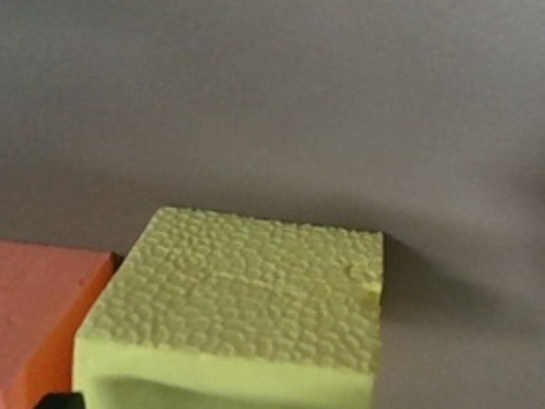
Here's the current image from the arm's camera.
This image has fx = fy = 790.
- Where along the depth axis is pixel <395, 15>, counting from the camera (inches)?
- approx. 7.1 inches
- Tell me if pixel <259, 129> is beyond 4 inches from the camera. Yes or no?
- yes
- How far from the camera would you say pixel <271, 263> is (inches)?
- approx. 7.3 inches
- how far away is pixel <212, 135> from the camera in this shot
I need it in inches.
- approx. 7.9 inches
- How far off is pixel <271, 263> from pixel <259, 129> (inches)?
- approx. 1.4 inches
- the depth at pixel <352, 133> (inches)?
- approx. 7.6 inches
